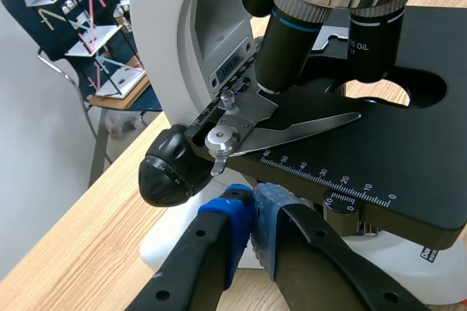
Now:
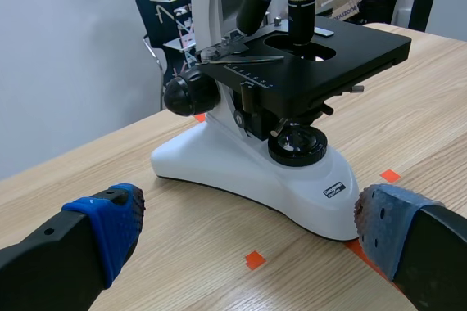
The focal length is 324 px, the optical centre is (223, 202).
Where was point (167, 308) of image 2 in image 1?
out of view
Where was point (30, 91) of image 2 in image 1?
out of view
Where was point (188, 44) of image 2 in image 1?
[95, 46]
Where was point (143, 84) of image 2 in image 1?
[59, 104]
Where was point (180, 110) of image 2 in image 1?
[171, 200]
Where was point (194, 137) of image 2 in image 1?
[192, 213]
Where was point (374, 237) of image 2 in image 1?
on the gripper
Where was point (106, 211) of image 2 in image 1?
on the gripper
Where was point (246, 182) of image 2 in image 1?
hidden
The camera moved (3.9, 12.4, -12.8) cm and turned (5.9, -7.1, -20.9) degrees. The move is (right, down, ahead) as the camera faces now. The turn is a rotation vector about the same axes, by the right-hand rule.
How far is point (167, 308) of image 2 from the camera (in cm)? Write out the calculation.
Match in image 1: out of view, so can't triangulate
Estimated depth ≈ 33.0 cm
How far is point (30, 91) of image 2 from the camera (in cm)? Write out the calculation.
Match in image 1: out of view, so can't triangulate
Estimated depth ≈ 125.3 cm
